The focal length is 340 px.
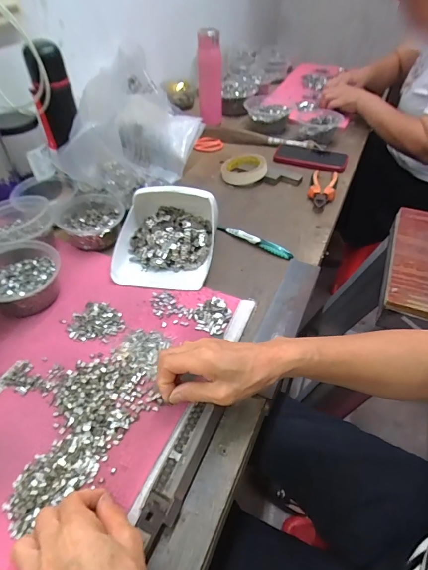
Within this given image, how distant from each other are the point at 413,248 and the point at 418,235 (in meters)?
0.048

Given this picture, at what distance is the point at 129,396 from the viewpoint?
39.6 centimetres

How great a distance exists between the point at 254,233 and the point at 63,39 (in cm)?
61.2

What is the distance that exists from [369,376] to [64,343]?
37.0cm

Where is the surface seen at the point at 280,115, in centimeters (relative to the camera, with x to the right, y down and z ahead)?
(17.8, -45.7, 91.8)

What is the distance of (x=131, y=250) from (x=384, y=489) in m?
0.498

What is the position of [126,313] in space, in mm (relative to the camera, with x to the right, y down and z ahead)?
(-123, 40, 484)

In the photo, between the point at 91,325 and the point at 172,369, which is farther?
the point at 91,325

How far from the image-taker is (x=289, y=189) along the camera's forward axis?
0.737 m

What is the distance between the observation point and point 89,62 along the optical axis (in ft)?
2.571

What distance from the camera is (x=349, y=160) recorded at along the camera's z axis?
0.849 meters

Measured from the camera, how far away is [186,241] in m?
0.563

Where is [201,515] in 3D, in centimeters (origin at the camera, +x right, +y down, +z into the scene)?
(-1.2, 22.0, 32.5)

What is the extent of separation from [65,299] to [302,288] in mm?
353

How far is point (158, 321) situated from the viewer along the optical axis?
1.548 feet

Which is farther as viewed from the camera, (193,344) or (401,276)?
(401,276)

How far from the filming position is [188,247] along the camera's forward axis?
1.836ft

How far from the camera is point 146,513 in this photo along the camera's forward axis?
1.001 feet

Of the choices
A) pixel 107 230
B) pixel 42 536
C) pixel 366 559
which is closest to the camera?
pixel 42 536

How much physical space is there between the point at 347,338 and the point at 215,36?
0.799m

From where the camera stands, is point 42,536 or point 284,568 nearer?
point 42,536

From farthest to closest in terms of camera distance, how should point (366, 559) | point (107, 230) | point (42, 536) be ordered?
point (107, 230) > point (366, 559) > point (42, 536)

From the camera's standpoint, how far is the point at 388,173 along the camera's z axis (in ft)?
3.586
